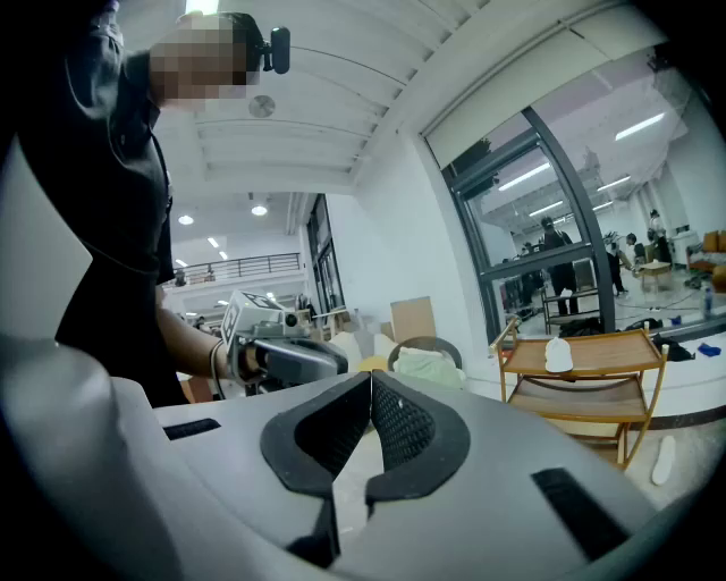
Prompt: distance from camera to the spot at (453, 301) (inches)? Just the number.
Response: 49.8

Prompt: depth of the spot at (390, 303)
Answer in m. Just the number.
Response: 1.994

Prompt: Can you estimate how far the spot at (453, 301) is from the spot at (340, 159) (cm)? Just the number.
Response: 218.2

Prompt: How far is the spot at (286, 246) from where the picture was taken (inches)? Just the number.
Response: 234.4

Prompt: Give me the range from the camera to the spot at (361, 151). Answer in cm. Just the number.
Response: 183.3

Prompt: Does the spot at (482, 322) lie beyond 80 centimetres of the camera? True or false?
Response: true

